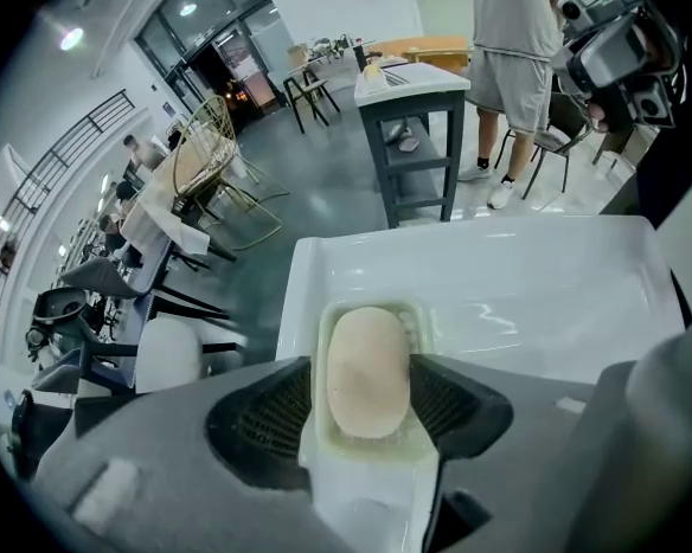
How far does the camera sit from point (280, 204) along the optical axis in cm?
119.4

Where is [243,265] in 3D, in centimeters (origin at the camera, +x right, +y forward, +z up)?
(-64.9, 105.3, 6.3)

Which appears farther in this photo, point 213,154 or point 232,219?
point 232,219

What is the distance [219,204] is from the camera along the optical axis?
162.8 centimetres

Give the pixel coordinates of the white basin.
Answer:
(520,290)

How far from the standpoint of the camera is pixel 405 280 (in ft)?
0.482

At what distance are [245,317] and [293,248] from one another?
0.456 m

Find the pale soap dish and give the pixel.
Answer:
(418, 321)

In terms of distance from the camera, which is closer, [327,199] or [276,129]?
[327,199]

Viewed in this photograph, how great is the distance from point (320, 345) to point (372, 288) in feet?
0.211

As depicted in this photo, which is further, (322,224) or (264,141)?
(264,141)

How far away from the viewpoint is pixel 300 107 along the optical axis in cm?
246.3

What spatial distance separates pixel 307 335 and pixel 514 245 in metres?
0.202

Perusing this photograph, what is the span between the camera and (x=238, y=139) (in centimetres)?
288.5

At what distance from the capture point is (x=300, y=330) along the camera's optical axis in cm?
15.0

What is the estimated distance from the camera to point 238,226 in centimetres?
127.2

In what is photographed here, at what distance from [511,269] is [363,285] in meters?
0.133

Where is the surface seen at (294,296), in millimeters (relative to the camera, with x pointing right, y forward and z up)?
(-49, 166, -19)

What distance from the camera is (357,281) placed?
6.26 inches
